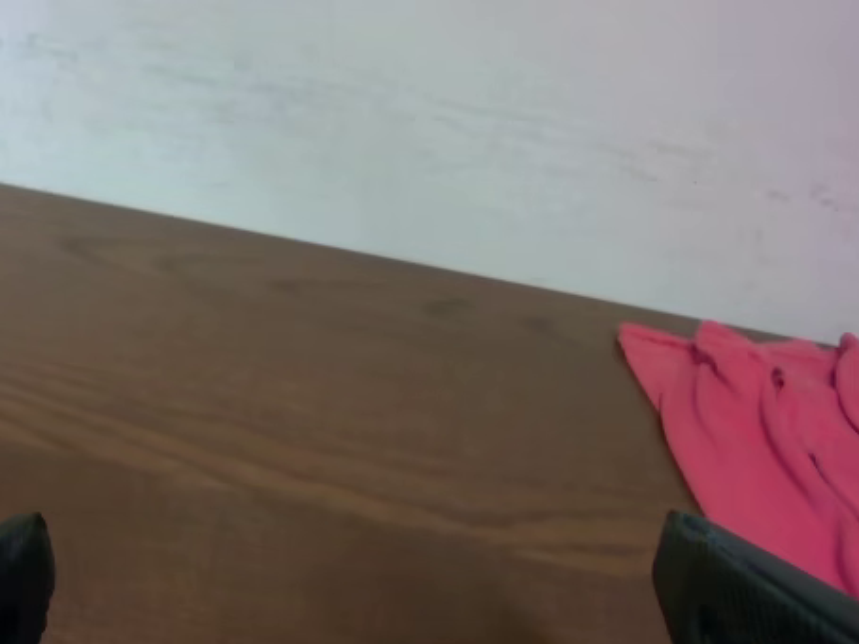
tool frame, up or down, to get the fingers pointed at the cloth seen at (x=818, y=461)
Down.
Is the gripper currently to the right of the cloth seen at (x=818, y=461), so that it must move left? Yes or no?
No.
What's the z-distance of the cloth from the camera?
38.7 centimeters.
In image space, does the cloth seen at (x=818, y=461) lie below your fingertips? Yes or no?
No.
